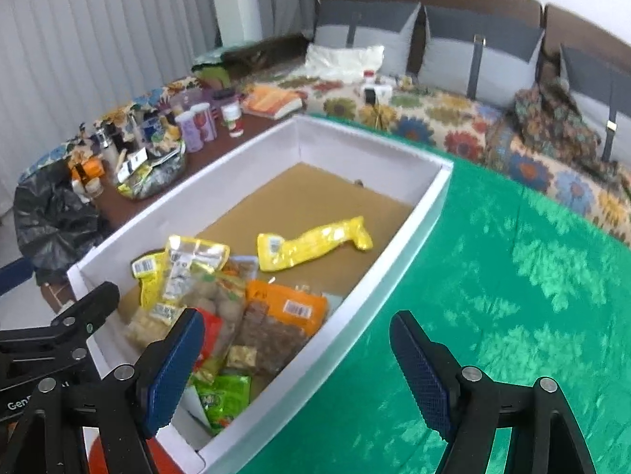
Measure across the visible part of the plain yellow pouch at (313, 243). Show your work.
Actual span ≈ 16.4 cm
Edges: (258, 254), (369, 234)
Apparent span = √((369 − 258)² + (254 − 234)²) = 113 px
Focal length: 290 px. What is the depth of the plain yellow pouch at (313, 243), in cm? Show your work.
Depth = focal length × actual span ÷ apparent span = 290 × 16.4 ÷ 113 = 42.1 cm
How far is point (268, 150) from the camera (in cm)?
52.6
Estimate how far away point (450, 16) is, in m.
0.883
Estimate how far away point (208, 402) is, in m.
0.279
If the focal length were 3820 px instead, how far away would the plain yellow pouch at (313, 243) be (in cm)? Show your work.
Depth = focal length × actual span ÷ apparent span = 3820 × 16.4 ÷ 113 = 554.4 cm
